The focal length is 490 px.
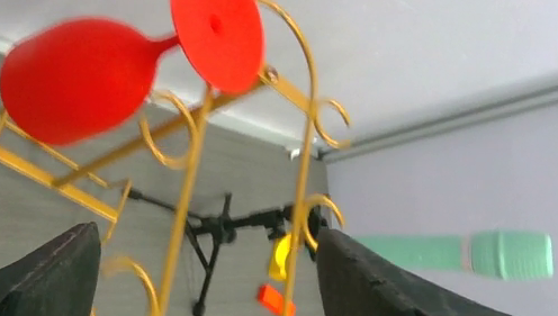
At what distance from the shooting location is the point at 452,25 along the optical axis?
61.0 centimetres

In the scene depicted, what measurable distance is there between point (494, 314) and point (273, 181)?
74.7 cm

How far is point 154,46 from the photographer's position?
0.288m

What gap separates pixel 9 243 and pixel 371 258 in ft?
1.473

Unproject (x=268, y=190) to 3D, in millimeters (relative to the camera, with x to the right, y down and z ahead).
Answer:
(-21, 55, 815)

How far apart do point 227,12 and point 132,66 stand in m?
0.071

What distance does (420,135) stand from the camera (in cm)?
90.8

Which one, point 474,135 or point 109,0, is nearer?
point 109,0

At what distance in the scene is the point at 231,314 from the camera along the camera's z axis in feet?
2.222

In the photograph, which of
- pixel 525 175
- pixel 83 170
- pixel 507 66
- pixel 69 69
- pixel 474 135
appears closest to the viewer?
pixel 69 69

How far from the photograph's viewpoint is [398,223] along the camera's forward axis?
2.977 feet

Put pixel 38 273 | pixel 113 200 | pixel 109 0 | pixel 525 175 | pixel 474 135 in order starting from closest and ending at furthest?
pixel 38 273, pixel 109 0, pixel 113 200, pixel 525 175, pixel 474 135

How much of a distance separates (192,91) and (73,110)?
0.396 m

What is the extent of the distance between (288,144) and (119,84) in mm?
611

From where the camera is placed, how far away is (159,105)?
0.664 meters

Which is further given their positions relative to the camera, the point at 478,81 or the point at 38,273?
the point at 478,81

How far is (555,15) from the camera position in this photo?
617 millimetres

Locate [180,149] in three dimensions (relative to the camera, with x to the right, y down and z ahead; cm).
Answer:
(-14.1, -1.3, 67.7)

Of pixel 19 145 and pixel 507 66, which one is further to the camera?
pixel 507 66

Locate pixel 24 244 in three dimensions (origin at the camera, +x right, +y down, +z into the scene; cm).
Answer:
(-26.1, 8.9, 46.4)

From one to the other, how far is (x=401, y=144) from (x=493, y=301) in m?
0.307

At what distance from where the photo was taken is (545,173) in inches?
31.25

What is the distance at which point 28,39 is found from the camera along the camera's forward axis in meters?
0.312
